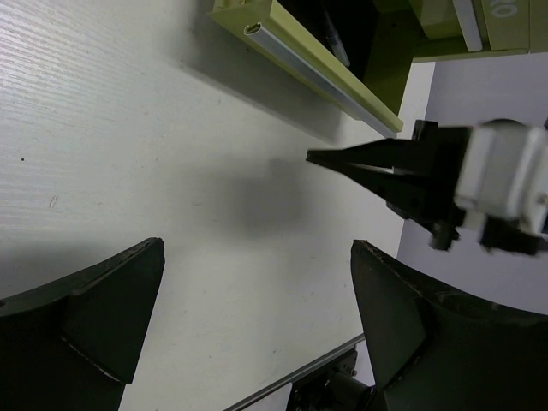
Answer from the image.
What's the approach-axis offset to the drawer @ x=286, y=30 from the fingertips in inches?
4.8 inches

Align with the drawer @ x=286, y=30: left or right?
right

